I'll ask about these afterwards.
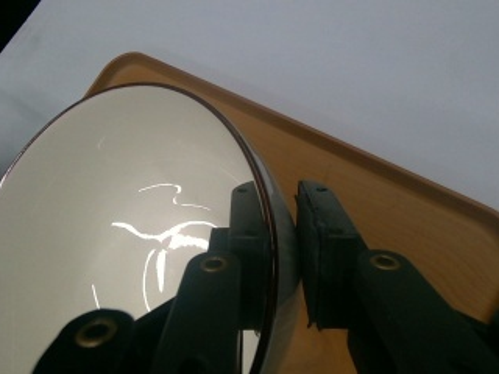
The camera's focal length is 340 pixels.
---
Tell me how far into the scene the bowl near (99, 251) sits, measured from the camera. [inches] Roughly 6.5 inches
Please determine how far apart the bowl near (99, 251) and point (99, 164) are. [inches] Roughly 1.8 inches
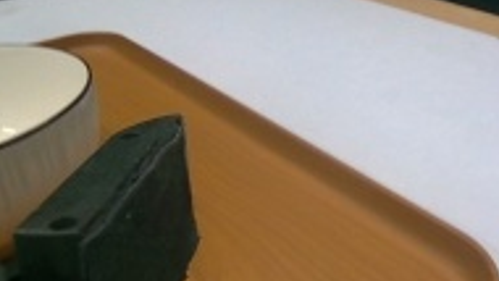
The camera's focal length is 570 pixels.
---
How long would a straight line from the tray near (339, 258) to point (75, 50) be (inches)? Roughly 11.9 inches
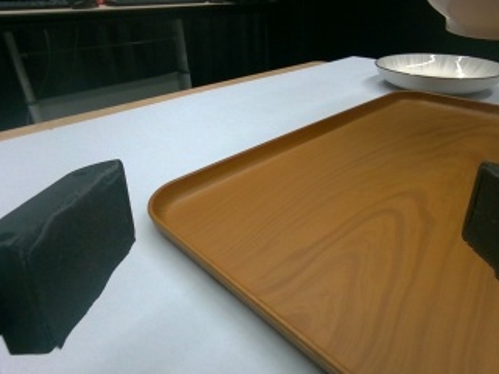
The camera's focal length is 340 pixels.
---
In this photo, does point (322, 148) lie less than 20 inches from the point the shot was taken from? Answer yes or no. Yes
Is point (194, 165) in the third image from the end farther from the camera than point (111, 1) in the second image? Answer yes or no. No
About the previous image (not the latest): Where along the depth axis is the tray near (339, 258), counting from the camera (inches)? Roughly 9.1 inches
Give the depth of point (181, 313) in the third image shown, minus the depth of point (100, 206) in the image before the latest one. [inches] 3.5 inches
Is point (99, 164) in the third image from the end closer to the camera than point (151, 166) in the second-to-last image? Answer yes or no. No
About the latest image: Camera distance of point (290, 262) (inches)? Roughly 7.1 inches
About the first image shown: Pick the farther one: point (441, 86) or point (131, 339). Point (441, 86)
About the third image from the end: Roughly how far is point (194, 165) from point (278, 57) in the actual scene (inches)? Roughly 7.7 inches
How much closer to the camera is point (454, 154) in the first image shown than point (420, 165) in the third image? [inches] 1.6 inches
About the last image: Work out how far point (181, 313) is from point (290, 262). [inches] Roughly 2.4 inches
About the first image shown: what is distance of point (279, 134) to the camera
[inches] Roughly 10.6 inches
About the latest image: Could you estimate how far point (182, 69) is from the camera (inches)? Roughly 54.2 inches
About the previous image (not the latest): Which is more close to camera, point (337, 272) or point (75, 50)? Point (337, 272)
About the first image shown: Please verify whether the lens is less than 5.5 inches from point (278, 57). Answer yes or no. No
